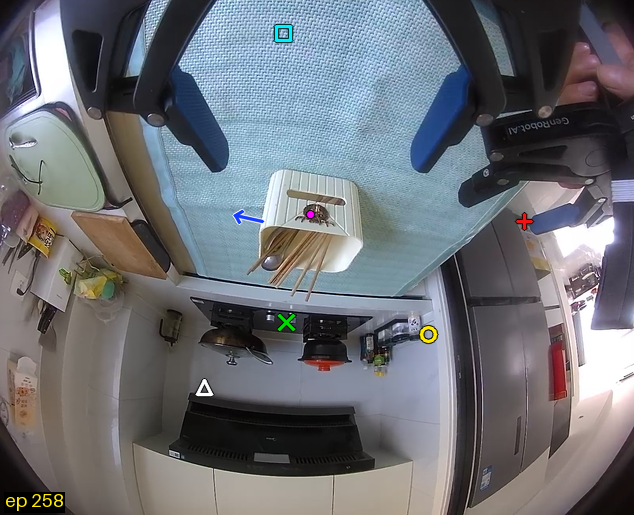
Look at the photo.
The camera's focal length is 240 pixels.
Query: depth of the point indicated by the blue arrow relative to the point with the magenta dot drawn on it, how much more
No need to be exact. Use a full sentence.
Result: With the point with the magenta dot drawn on it set to zero depth, the point indicated by the blue arrow sits at 16 cm.
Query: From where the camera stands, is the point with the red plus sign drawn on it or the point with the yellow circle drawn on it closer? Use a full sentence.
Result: Of the point with the yellow circle drawn on it and the point with the red plus sign drawn on it, the one nearer the lens is the point with the yellow circle drawn on it.
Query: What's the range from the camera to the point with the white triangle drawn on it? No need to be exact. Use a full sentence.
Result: Relative to the camera, the point with the white triangle drawn on it sits at a depth of 104 cm.
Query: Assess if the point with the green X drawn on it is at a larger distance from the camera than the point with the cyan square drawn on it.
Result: Yes
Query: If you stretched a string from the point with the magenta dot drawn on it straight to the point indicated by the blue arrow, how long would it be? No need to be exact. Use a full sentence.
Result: The point with the magenta dot drawn on it and the point indicated by the blue arrow sit about 24 cm from each other.
